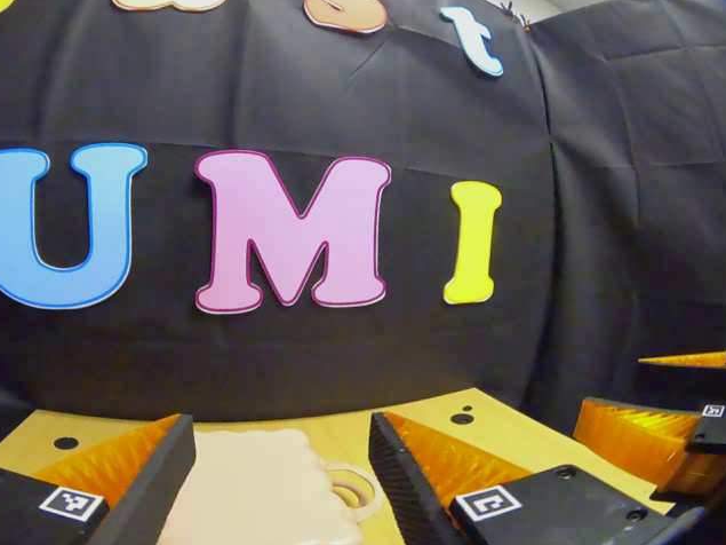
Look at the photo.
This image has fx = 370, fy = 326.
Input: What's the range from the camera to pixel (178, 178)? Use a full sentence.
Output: Pixel (178, 178) is at a depth of 56.6 centimeters.
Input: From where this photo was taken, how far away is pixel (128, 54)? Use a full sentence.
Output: The camera is separated from pixel (128, 54) by 48.3 centimeters.
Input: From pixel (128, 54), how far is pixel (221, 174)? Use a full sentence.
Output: The straight-line distance between pixel (128, 54) and pixel (221, 174) is 36.0 centimeters.
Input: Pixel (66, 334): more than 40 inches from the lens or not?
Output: No.
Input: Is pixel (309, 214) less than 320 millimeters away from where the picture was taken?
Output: No.
